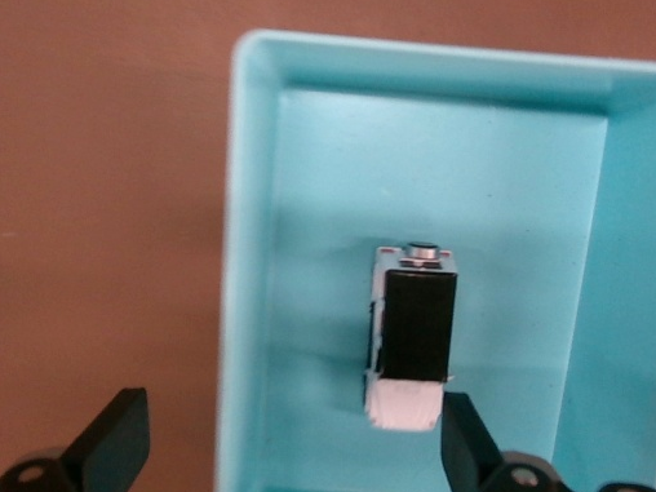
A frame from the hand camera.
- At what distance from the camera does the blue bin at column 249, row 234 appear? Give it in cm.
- Around 27.9 centimetres.
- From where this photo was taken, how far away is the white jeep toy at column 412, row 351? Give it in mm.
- Roughly 304 millimetres from the viewpoint.
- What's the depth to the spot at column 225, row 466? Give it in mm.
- Roughly 275 millimetres.
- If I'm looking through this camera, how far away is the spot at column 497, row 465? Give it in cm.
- 11.4 centimetres from the camera.
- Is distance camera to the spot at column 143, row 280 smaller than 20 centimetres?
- No
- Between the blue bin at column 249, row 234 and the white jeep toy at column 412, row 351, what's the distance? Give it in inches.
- Around 4.7 inches, point to point.
